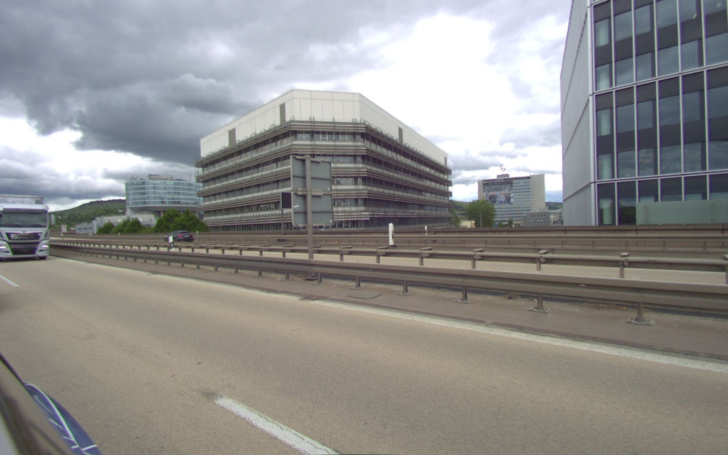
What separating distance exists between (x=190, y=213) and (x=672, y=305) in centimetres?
7426

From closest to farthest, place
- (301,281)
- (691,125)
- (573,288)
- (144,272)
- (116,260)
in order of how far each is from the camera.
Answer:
1. (573,288)
2. (301,281)
3. (144,272)
4. (116,260)
5. (691,125)

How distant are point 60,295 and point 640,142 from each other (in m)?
42.5

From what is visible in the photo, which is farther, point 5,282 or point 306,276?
point 5,282

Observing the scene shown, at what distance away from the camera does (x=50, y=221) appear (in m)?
24.5

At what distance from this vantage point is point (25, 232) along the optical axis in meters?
23.3

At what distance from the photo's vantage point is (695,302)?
4.66 m

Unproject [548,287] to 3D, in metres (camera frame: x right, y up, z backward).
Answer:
(2.87, -0.91, -5.71)

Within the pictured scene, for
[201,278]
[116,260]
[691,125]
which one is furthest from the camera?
[691,125]

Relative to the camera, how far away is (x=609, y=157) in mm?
36196

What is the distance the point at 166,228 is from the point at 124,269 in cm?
6371

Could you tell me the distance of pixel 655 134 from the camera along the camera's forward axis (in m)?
33.6

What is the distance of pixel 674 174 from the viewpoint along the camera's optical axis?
107ft

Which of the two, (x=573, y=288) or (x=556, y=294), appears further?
(x=556, y=294)

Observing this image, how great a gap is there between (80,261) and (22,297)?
587 inches

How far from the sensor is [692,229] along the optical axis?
16.5 meters

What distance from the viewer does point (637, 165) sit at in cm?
3453

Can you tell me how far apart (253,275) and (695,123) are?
38.7 meters

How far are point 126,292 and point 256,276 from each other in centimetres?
333

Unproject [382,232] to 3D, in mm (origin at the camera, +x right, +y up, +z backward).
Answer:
(1718, -485, -27678)

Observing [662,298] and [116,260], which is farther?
[116,260]

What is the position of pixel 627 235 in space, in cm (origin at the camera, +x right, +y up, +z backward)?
(1207, -39, -1696)

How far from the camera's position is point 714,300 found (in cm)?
453
